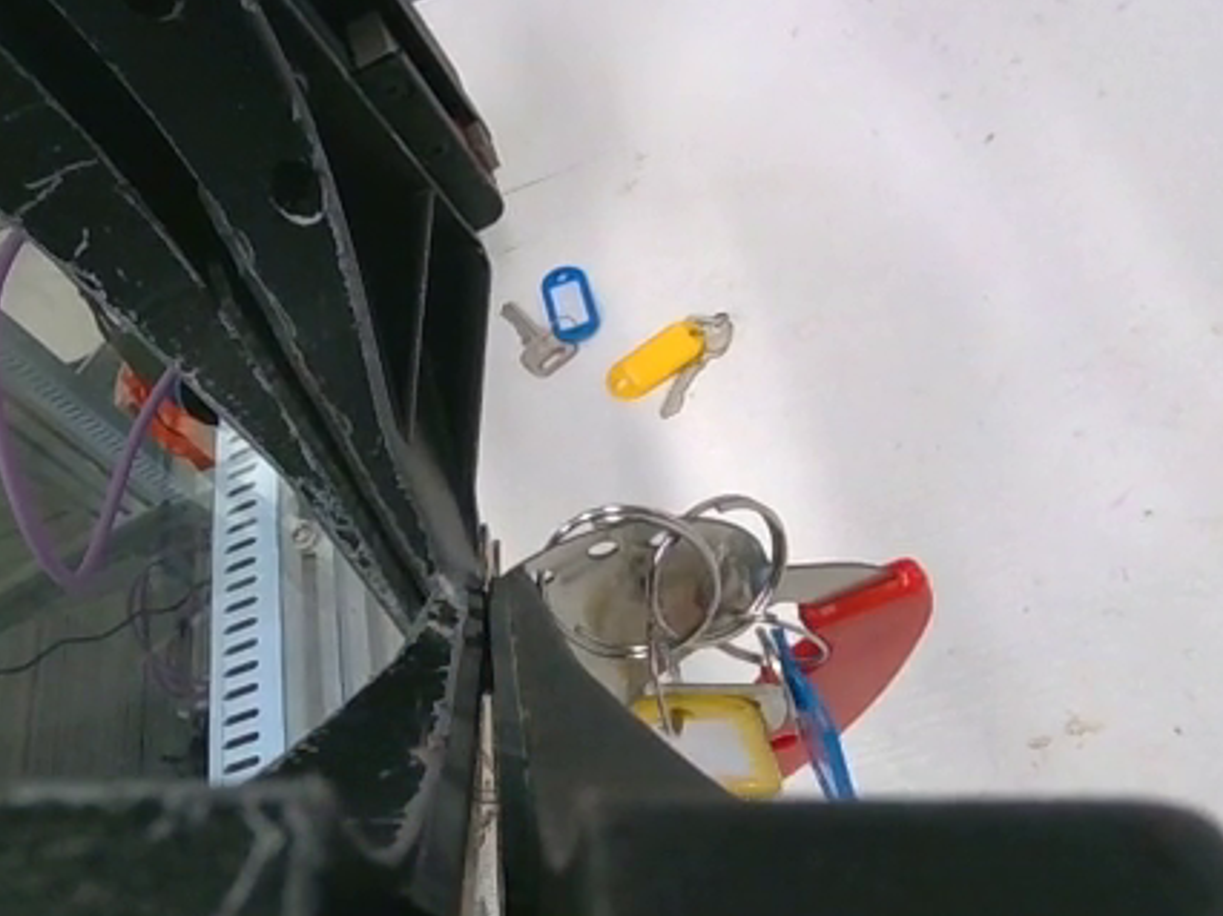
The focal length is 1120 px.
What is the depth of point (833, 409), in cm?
45.2
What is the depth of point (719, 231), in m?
0.524
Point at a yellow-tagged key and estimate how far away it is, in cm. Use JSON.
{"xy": [673, 351], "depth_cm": 49.1}
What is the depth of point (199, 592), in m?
0.567
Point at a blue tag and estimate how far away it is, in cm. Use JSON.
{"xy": [569, 302], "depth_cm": 53.1}
